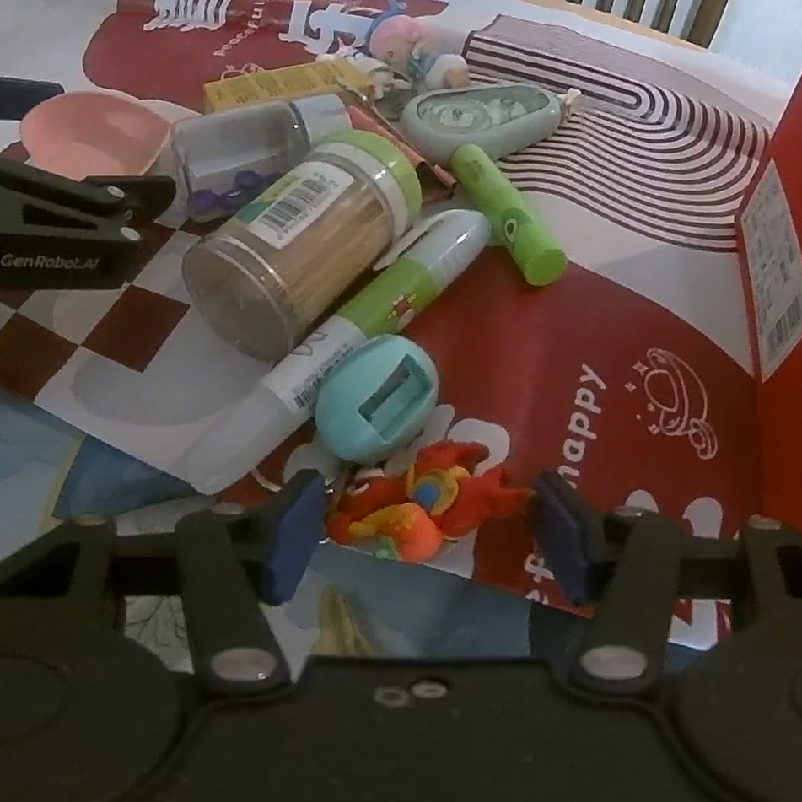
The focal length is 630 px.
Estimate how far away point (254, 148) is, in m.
0.23
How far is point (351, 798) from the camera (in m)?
0.04
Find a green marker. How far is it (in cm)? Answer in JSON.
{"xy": [526, 234], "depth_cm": 22.2}
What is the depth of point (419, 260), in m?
0.22
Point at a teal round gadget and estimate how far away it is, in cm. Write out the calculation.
Pixel: (376, 399)
Endpoints: (328, 449), (425, 352)
Size in pixels = sqrt((425 - 328)^2 + (449 - 352)^2) = 137 px
Physical size: about 3.9 cm
Distance from the camera = focal length * physical size / size in pixels = 630 * 3.9 / 137 = 17.9 cm
